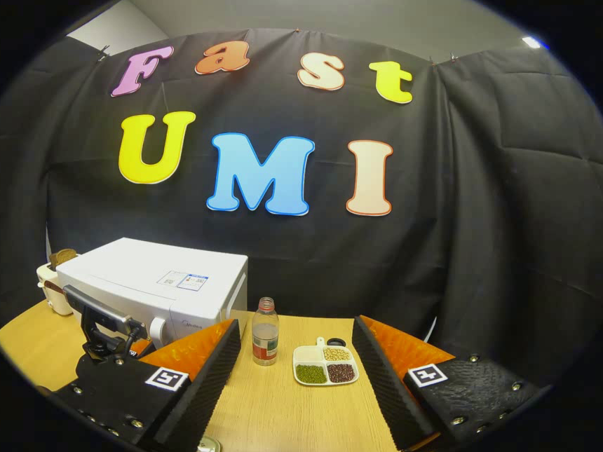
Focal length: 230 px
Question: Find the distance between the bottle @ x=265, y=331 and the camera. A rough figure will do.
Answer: 17 in

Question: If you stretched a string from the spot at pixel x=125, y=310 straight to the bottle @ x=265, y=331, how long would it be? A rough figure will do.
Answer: 11 in

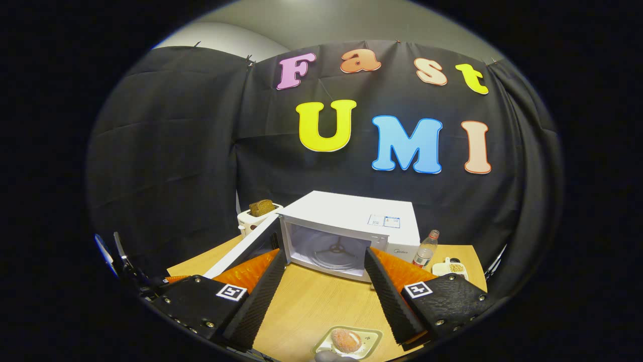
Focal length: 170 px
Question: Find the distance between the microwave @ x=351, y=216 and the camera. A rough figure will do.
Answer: 18 in

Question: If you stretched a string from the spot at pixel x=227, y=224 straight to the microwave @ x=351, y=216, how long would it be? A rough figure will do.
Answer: 38 in

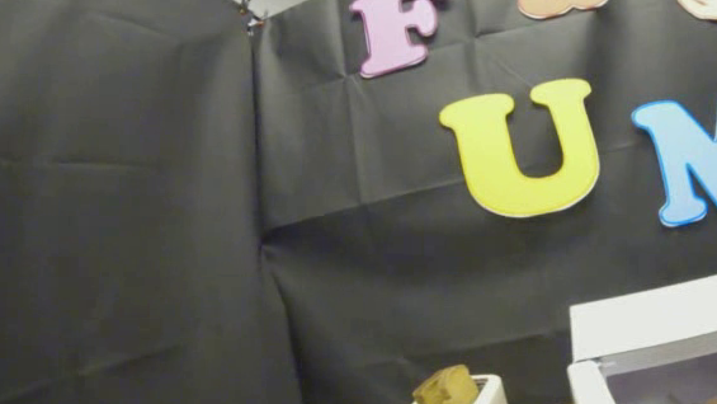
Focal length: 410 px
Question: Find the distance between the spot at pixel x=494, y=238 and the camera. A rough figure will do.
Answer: 32 in

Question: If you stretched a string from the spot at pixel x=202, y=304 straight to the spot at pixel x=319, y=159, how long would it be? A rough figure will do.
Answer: 19 in

